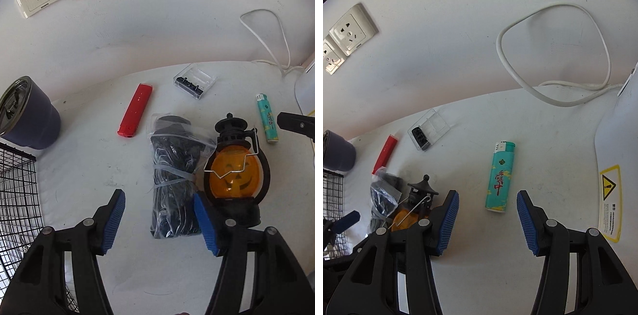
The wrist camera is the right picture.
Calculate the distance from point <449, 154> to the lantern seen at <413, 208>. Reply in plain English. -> Around 83mm.
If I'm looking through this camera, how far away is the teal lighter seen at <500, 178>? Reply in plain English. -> Close to 158mm.
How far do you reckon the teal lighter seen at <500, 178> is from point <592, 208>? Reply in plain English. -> roughly 117mm
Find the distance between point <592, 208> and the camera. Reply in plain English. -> Its depth is about 131mm.
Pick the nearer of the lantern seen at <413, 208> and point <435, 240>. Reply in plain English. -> I'd say point <435, 240>.
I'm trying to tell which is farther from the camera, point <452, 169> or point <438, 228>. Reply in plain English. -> Point <452, 169>, I'd say.
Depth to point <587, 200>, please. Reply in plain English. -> Point <587, 200> sits about 135mm away.
